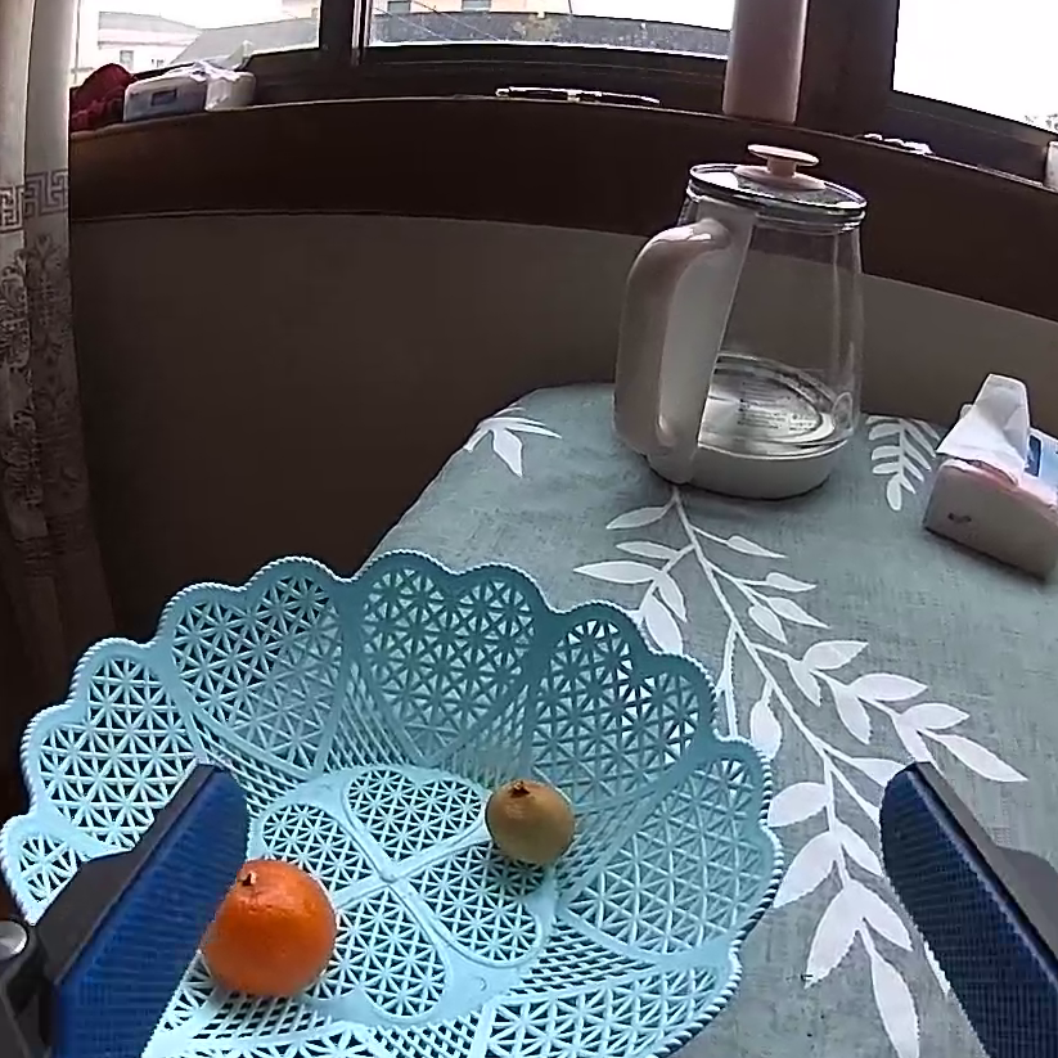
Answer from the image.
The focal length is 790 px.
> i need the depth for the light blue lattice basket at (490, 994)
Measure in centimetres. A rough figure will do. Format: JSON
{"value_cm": 20}
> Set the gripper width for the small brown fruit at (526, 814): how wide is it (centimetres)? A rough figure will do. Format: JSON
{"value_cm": 3}
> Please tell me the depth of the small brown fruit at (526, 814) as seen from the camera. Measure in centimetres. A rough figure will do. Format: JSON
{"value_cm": 24}
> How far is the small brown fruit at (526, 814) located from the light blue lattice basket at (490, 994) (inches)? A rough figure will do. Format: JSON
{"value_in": 2}
